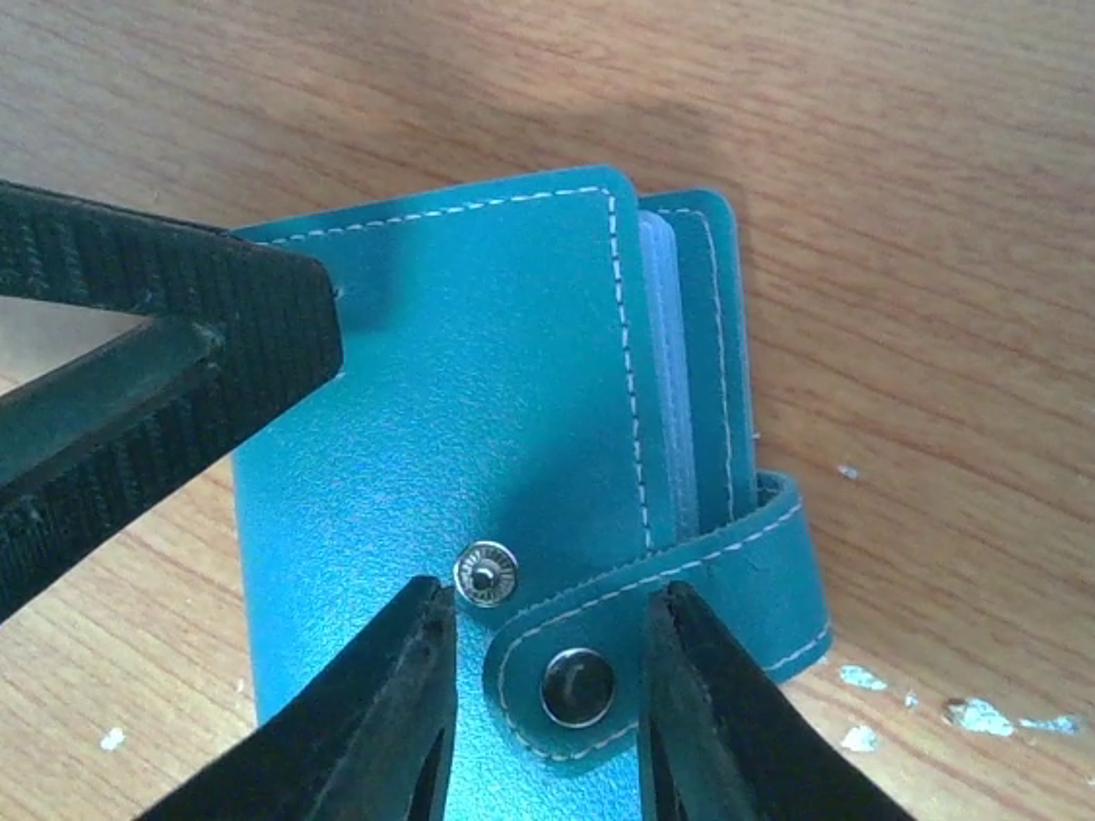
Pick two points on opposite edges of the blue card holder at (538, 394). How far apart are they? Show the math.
True size: about 7.9 cm
Edges: (242, 539), (773, 473)
Apparent size = sqrt((773 - 242)^2 + (539 - 473)^2) = 535 px
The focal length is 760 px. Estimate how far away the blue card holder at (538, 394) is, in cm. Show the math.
Depth = focal length * true size / apparent size = 760 * 7.9 / 535 = 11.2 cm
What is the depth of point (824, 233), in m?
0.11
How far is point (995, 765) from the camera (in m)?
0.10
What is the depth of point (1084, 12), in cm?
9.8
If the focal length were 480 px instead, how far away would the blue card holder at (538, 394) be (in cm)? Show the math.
Depth = focal length * true size / apparent size = 480 * 7.9 / 535 = 7.1 cm
